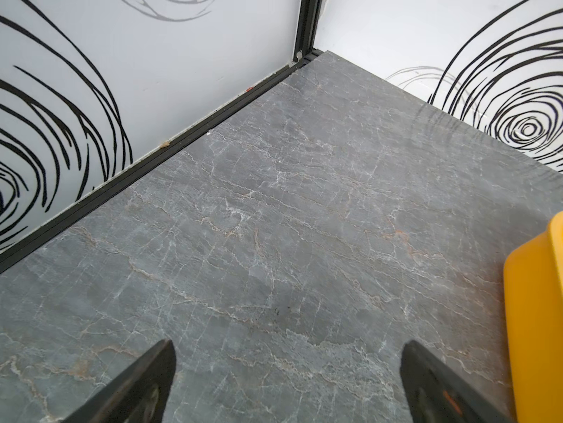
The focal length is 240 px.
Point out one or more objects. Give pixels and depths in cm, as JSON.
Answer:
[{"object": "yellow storage box", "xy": [555, 293], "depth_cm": 18.1}]

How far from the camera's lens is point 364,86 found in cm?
41.9

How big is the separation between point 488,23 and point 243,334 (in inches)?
20.81

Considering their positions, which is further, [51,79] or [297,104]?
[297,104]

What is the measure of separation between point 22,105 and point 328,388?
343mm

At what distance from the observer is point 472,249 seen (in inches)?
10.55

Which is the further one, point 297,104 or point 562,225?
point 297,104

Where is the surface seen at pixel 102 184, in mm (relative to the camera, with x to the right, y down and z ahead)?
(-226, -32, 307)

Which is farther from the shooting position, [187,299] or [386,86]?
[386,86]

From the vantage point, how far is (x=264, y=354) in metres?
0.189

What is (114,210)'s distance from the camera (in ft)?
0.780

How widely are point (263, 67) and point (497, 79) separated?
400 millimetres

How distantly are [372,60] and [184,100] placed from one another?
36.9cm

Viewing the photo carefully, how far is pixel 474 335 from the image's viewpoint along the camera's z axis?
0.712 feet

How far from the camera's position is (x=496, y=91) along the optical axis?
389 mm

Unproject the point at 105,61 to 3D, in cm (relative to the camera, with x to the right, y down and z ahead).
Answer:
(-17.9, -14.3, 24.7)

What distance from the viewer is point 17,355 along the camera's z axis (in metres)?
0.172

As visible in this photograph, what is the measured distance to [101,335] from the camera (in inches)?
7.25
